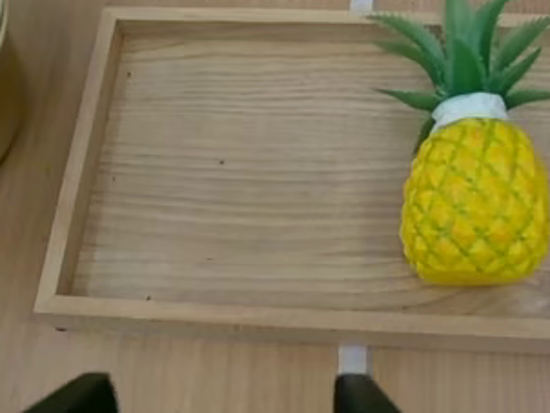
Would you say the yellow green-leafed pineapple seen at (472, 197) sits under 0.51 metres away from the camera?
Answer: yes
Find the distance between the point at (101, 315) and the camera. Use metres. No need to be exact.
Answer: around 0.29 metres
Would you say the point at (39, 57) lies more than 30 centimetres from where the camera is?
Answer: yes
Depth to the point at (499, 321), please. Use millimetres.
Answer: around 273 millimetres
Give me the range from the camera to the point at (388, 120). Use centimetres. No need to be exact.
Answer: around 33 centimetres
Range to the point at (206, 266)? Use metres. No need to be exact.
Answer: around 0.31 metres
